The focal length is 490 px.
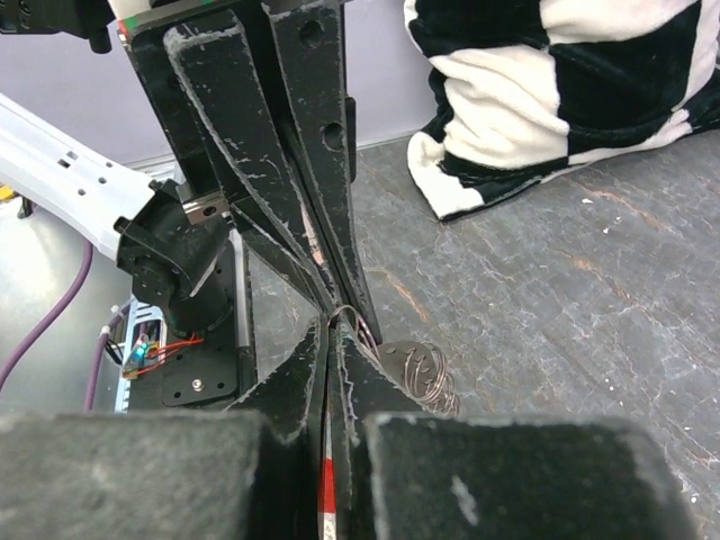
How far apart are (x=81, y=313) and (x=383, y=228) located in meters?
0.343

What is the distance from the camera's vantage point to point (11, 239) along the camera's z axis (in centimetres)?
60.1

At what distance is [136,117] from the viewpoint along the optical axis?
0.647m

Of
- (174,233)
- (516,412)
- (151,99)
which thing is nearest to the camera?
(151,99)

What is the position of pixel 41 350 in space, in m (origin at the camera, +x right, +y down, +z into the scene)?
(-0.329, 0.083, 0.481)

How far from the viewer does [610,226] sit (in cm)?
52.1

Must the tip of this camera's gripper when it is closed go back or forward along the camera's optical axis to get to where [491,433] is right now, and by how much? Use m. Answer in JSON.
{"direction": "back", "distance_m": 0.115}

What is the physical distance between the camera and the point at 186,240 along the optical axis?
0.379m

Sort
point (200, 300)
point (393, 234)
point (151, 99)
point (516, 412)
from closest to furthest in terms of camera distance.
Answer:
point (151, 99) < point (516, 412) < point (200, 300) < point (393, 234)

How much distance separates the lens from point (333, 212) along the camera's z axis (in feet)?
0.550

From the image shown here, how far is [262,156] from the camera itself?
15.3 cm

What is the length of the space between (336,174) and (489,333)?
324 mm

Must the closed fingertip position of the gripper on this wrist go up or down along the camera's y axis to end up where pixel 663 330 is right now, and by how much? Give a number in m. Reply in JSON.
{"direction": "down", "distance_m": 0.035}

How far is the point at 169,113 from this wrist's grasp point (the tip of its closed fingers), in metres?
0.085

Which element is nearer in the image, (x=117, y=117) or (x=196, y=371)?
(x=196, y=371)

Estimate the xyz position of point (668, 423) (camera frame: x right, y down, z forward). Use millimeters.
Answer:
(236, 118, 383)

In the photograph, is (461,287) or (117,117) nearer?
(461,287)

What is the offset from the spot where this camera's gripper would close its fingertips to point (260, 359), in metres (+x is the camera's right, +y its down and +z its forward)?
(-0.085, 0.068, 0.308)

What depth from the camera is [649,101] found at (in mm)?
521

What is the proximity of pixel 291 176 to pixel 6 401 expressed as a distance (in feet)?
1.488

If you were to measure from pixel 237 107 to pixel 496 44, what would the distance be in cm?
42.8

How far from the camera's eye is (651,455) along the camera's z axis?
1.34 inches

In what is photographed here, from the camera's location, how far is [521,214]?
54.5 centimetres

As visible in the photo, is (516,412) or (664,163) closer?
(516,412)

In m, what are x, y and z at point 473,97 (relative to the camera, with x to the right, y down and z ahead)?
(0.120, -0.184, 0.526)

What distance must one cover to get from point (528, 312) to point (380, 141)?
323 mm

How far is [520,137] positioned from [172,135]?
0.443 meters
